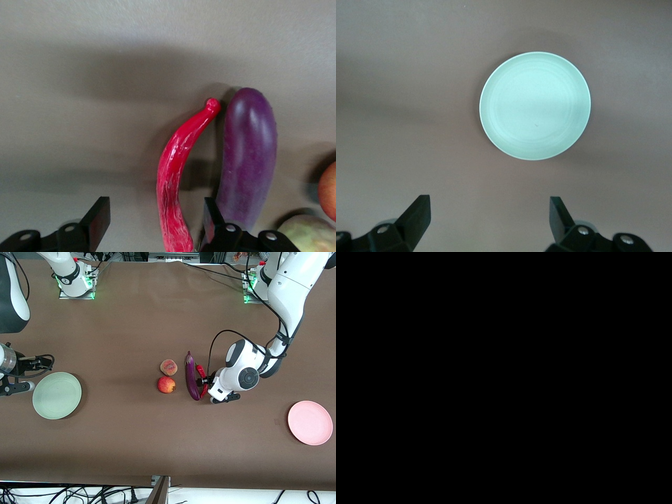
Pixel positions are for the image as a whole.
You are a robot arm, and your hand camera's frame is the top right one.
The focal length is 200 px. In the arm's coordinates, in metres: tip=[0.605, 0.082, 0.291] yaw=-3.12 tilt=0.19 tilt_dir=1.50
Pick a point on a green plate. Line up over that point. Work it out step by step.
Green plate: at (535, 105)
Going straight down, the gripper lands at: (500, 115)
Offset right in the image ≈ 0.072 m
Offset up in the image ≈ 0.021 m
Image right, in the arm's axes = (cos(yaw), sin(yaw)) = (cos(-3.12), sin(-3.12)) = (-1.000, -0.022)
Image up, in the arm's axes = (-sin(yaw), cos(yaw)) = (0.022, -1.000)
Move = offset right * image right + offset up * image up = 0.072 * (-1.000, -0.022) + 0.021 * (0.022, -1.000) = (-0.072, -0.023) m
Target = tip + move = (0.605, 0.082) + (-0.072, -0.023) = (0.533, 0.059) m
Length of the move = sqrt((-0.072)^2 + (-0.023)^2) = 0.076 m
Lined up before moving (within 0.02 m)? 0.076 >= 0.02, so no
